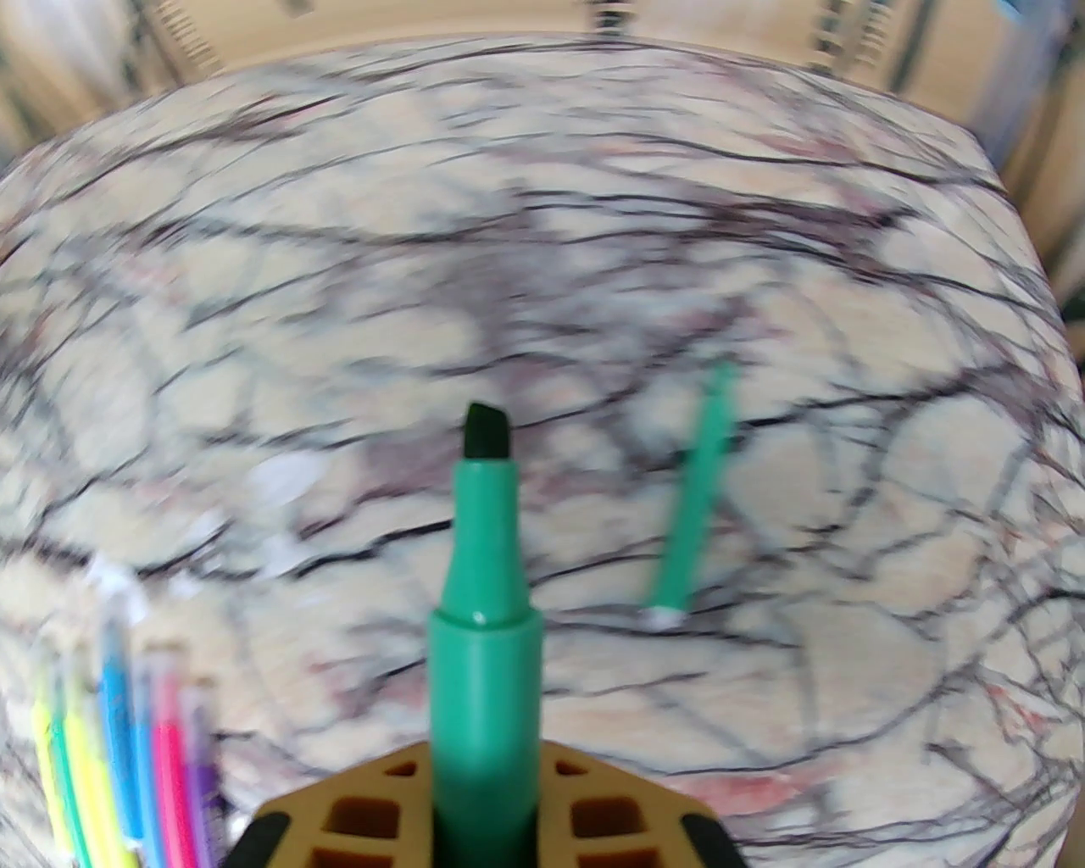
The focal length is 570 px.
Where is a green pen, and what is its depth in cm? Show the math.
Pixel: (484, 625)
Edges: (429, 635), (542, 635)
Size in the image = 542 − 429 = 113 px
Actual size ≈ 1.3 cm
Depth = focal length × actual size ÷ size in the image = 570 × 1.3 ÷ 113 = 6.6 cm
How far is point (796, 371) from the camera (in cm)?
24.1
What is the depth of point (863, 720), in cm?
18.0
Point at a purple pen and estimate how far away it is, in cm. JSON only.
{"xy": [201, 770], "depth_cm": 19.2}
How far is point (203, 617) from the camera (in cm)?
22.9
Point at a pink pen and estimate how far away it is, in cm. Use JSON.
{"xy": [171, 787], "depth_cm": 18.7}
